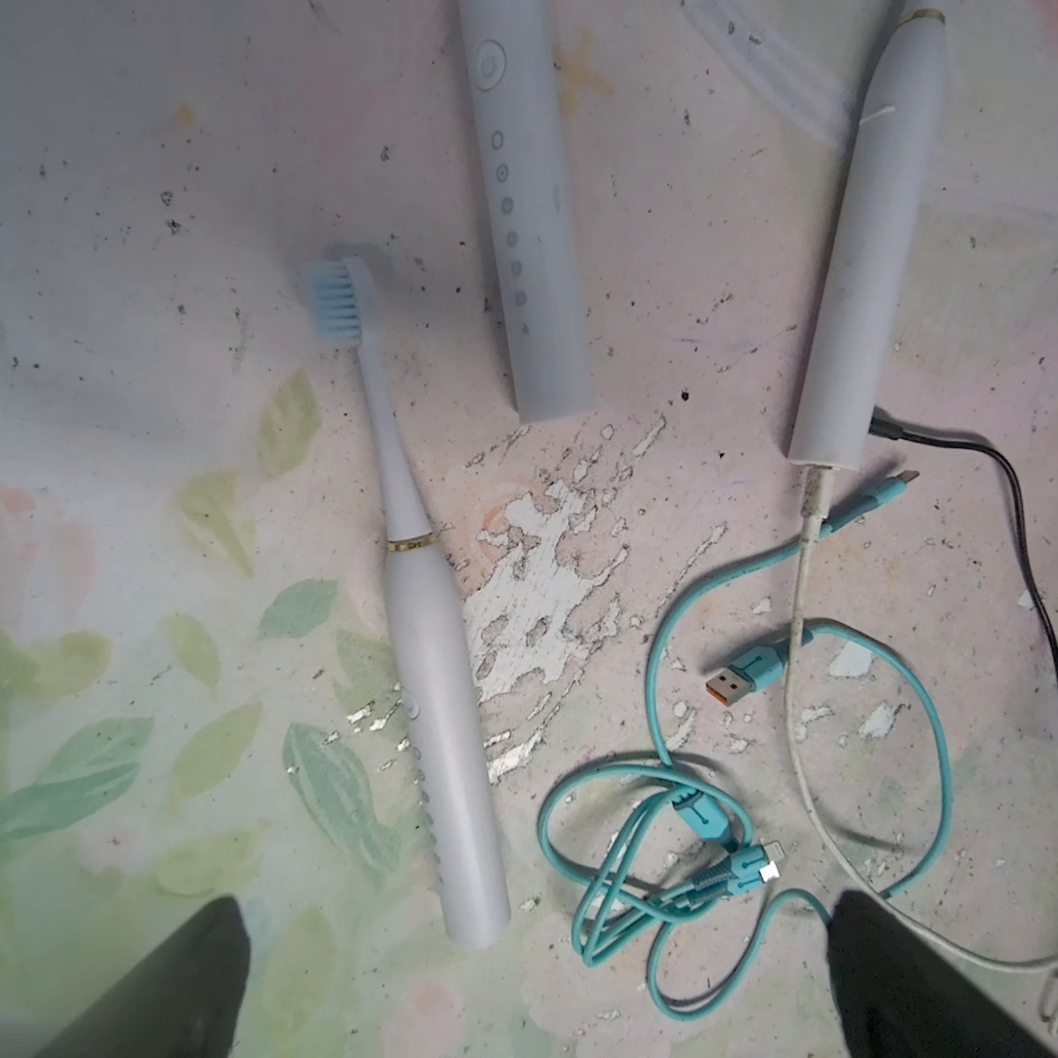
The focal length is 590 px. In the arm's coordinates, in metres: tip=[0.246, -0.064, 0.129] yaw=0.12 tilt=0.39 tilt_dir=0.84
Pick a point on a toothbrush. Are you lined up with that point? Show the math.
Toothbrush: at (423, 600)
Where the gripper would land: (444, 674)
Gap right in the picture: about -0.005 m
Gap up in the picture: about 0.022 m
Picture right, in the arm's axes = (cos(yaw), sin(yaw)) = (cos(0.12), sin(0.12)) = (0.993, 0.120)
Picture up, in the arm's axes = (-sin(yaw), cos(yaw)) = (-0.120, 0.993)
Move = gap right * picture right + gap up * picture up = -0.005 * (0.993, 0.120) + 0.022 * (-0.120, 0.993) = (-0.008, 0.021) m
Target = tip + move = (0.246, -0.064) + (-0.008, 0.021) = (0.238, -0.043) m
Length of the move = sqrt((-0.008)^2 + 0.021^2) = 0.022 m
Lined up (within 0.02 m)? 0.022 >= 0.02, so no
